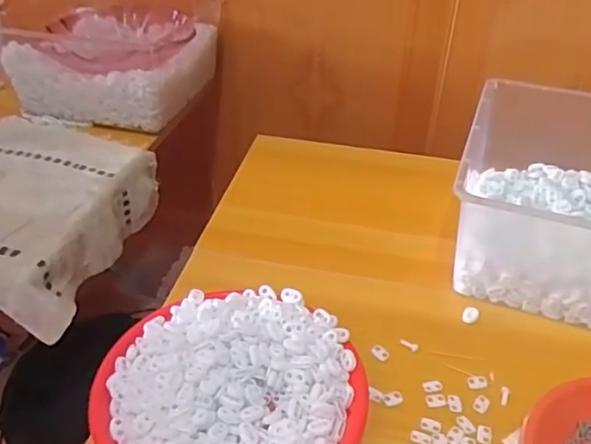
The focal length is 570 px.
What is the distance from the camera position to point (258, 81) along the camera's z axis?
1.07 metres

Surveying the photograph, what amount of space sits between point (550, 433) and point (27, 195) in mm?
660

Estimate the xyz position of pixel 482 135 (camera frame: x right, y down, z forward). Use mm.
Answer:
(245, -111, 762)

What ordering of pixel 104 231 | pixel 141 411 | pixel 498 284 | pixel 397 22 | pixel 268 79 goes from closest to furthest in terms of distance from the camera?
pixel 141 411, pixel 498 284, pixel 104 231, pixel 397 22, pixel 268 79

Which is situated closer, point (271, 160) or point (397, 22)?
point (271, 160)

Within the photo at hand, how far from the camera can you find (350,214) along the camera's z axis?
30.67 inches

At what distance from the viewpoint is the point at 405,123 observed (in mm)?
1029

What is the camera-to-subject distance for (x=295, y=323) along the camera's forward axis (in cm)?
54.5

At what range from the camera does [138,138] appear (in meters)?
0.87

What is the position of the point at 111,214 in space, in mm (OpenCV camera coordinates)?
(-247, -8, 772)

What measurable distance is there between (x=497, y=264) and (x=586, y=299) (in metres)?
0.09

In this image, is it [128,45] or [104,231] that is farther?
[128,45]

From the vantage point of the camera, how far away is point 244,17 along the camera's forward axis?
99.1 cm

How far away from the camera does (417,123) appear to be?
1.03 meters

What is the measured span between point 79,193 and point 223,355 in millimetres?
362

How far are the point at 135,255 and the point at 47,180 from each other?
407mm

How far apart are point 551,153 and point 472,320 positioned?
28.9 cm

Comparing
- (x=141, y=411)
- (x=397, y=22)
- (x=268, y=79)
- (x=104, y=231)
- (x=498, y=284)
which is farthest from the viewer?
(x=268, y=79)

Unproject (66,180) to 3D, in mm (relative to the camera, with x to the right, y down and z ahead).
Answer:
(-309, -53, 777)

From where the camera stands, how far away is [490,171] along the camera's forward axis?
773 mm

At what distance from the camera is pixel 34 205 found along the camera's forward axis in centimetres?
73.0

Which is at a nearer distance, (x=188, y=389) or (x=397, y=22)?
(x=188, y=389)

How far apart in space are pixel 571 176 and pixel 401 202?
0.22 m
